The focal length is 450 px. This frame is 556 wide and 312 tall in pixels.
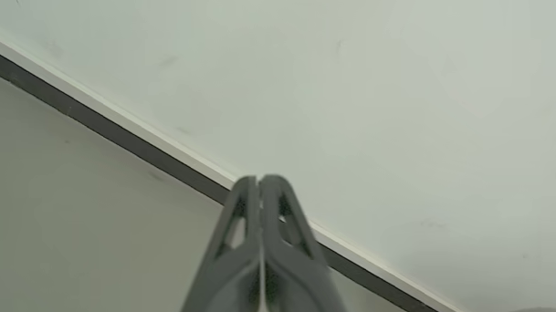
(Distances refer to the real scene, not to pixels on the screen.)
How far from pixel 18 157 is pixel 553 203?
896 mm

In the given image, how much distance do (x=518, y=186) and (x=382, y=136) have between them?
0.259m

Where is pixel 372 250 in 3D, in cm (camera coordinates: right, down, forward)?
(18.5, 18.9, 89.4)

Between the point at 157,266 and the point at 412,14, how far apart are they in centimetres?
52.9

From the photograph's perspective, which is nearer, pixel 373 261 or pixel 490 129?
pixel 490 129

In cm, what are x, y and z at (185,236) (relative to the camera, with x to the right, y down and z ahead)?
(-15.7, 13.8, 74.4)

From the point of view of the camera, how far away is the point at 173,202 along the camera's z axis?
0.781 meters

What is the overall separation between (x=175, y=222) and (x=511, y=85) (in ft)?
1.891

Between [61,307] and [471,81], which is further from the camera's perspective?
[471,81]

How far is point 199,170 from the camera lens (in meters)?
0.797

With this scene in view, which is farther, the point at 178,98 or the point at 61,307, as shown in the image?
the point at 178,98

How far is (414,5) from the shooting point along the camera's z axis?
2.081ft

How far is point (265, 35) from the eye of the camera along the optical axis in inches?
26.33

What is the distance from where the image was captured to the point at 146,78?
0.721 metres

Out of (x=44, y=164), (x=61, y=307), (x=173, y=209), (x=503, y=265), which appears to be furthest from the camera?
(x=503, y=265)

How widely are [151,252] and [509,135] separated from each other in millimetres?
602

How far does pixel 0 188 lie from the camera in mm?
594

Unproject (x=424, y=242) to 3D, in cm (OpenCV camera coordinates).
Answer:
(28.0, 16.7, 87.1)

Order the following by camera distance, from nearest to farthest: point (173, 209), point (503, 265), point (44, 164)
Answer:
point (44, 164), point (173, 209), point (503, 265)

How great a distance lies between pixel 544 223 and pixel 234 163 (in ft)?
1.884

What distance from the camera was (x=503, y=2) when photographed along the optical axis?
624 millimetres

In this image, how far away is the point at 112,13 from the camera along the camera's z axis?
0.662 m

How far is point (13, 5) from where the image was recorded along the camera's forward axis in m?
0.661
